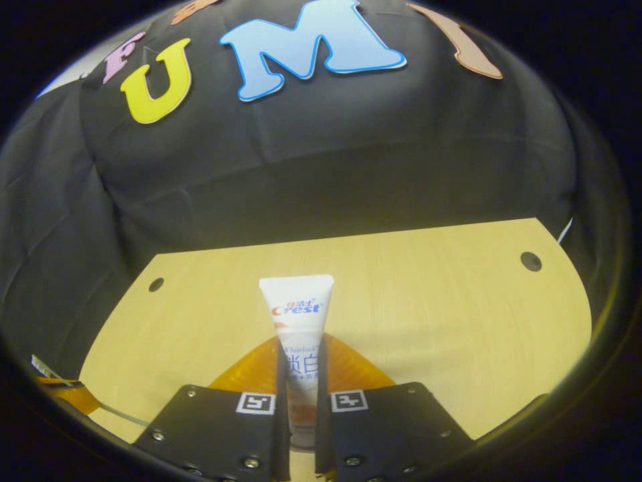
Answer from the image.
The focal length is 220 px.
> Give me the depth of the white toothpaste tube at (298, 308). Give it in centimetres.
Around 11.3 cm.
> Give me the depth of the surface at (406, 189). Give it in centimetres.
Around 43.1 cm.
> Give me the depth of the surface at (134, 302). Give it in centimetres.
Around 40.7 cm.
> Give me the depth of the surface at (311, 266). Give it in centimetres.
Around 43.6 cm.
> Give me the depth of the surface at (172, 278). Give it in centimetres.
Around 47.9 cm.
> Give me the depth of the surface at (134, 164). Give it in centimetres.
Around 46.1 cm.
